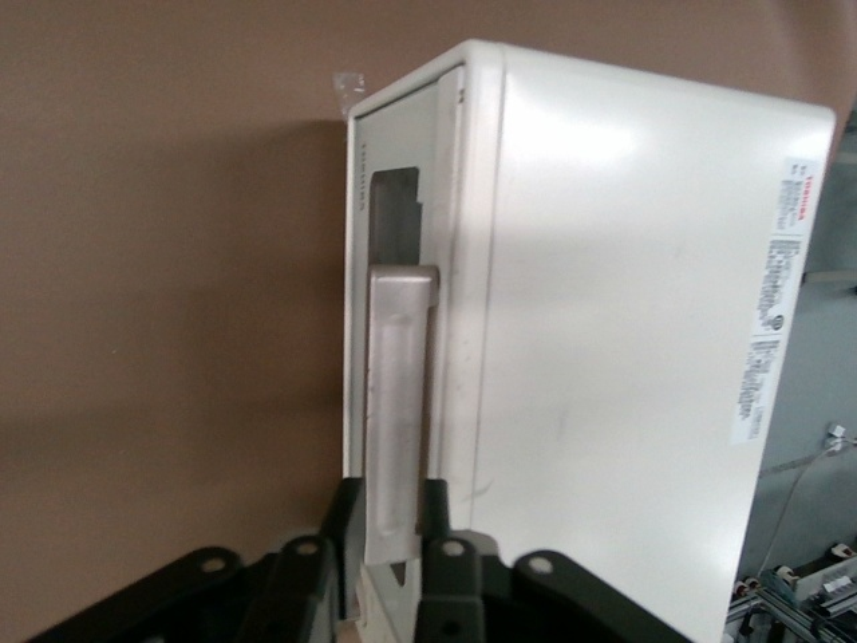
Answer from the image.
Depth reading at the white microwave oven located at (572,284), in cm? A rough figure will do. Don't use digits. twenty-one centimetres
